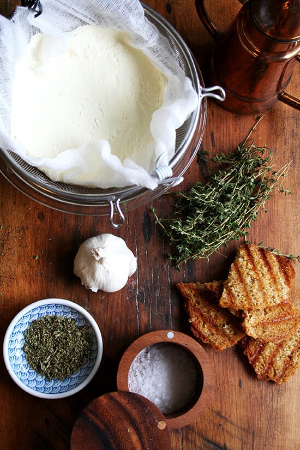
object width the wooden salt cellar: 0.088 metres
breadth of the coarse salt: 0.066 metres
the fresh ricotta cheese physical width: 0.133 metres
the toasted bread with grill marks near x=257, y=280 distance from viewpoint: 0.662 metres
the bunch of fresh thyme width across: 0.068 metres
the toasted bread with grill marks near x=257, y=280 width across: 0.065 metres
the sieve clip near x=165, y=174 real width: 0.016 metres
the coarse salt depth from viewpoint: 0.659 metres
